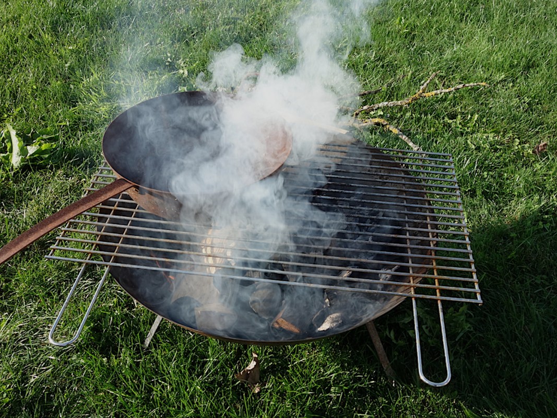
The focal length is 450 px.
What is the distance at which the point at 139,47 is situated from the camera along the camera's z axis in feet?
14.7

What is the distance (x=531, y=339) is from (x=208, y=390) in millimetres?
1755

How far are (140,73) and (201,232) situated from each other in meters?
2.62

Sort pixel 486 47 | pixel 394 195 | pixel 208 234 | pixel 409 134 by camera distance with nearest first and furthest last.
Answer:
1. pixel 208 234
2. pixel 394 195
3. pixel 409 134
4. pixel 486 47

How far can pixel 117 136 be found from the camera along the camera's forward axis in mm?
2283

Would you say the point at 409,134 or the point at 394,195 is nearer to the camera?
the point at 394,195

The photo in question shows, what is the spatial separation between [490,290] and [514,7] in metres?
3.73

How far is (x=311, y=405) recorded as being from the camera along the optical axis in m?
2.26

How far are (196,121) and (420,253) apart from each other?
53.9 inches

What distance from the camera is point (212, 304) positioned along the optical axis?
2.11m

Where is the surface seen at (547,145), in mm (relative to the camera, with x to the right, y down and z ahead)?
(2125, -500, 3563)

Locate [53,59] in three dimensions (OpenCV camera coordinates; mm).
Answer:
(-2094, -1392, 4258)

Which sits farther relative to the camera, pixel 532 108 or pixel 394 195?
pixel 532 108

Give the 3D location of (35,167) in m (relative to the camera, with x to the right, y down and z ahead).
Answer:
(-1.83, -0.31, 3.45)

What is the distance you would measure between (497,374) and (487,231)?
1.00 m

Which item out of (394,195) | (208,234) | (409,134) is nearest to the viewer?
(208,234)

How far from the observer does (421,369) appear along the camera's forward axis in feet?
5.00

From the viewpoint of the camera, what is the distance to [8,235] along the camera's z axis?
2969mm

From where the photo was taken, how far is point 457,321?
7.89 ft

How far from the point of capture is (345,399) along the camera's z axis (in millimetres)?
2297

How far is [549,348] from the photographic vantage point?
244 cm

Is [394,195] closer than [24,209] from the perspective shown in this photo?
Yes

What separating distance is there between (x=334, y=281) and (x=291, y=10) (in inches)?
150
